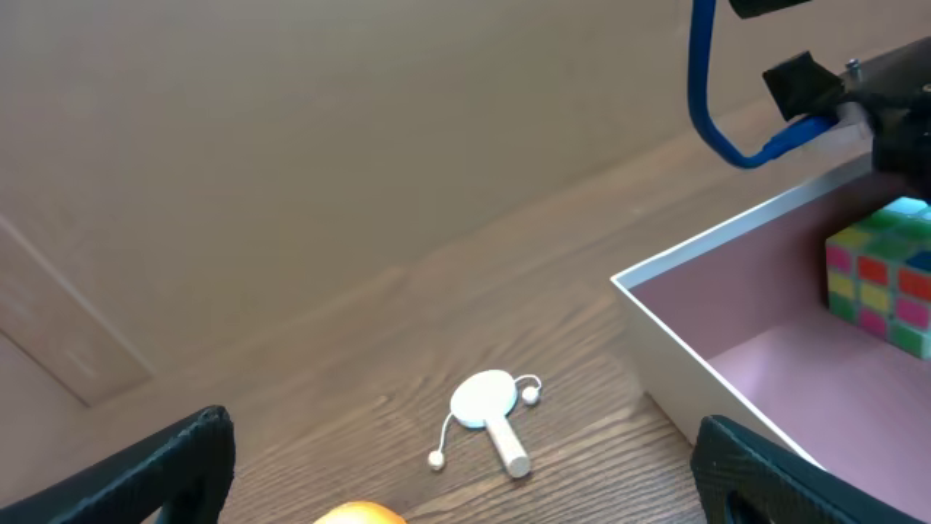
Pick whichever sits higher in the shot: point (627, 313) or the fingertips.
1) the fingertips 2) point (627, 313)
2)
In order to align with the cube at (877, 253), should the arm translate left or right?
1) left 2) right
2)
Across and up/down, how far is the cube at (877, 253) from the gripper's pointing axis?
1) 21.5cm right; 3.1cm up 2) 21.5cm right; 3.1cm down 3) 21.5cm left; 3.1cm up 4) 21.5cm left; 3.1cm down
2)
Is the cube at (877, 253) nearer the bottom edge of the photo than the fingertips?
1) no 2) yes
1)
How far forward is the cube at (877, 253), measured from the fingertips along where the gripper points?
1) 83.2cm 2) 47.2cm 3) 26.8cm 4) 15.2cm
4)
